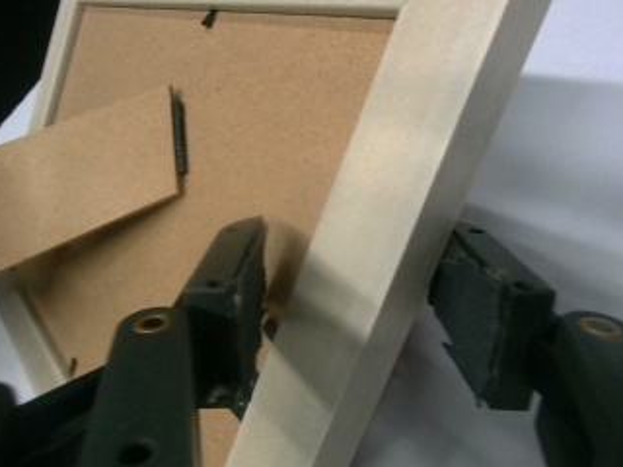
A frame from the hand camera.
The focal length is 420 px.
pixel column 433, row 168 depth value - 76 mm
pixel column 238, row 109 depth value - 140 mm
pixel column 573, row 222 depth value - 133 mm
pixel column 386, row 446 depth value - 129 mm
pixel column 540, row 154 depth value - 149 mm
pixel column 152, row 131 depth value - 162 mm
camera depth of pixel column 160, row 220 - 162 mm
